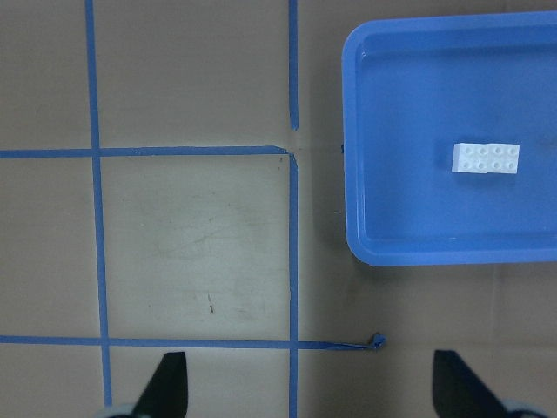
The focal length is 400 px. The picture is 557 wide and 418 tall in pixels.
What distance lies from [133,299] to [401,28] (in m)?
0.44

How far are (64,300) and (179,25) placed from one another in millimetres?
367

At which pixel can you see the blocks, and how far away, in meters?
(486,157), 0.445 meters

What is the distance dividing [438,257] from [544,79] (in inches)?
9.13

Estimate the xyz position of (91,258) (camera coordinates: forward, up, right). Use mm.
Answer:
(504, -59, -236)

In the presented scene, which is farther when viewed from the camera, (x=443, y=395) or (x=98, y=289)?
(x=98, y=289)

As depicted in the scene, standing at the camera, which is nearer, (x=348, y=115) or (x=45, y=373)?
(x=348, y=115)

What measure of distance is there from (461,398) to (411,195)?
37.0 cm

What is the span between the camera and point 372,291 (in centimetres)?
48.7

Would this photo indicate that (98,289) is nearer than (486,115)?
No

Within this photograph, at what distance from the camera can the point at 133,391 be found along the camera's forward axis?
20.43 inches

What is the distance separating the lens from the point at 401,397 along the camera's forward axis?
498 mm

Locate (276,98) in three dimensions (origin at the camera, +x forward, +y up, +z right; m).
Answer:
(0.472, 0.131, -0.005)

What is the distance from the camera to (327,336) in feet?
1.63

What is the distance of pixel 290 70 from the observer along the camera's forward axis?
46.8cm

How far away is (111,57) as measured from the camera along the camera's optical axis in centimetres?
47.8

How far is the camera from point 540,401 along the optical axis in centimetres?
48.8

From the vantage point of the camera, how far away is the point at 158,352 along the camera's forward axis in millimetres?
511
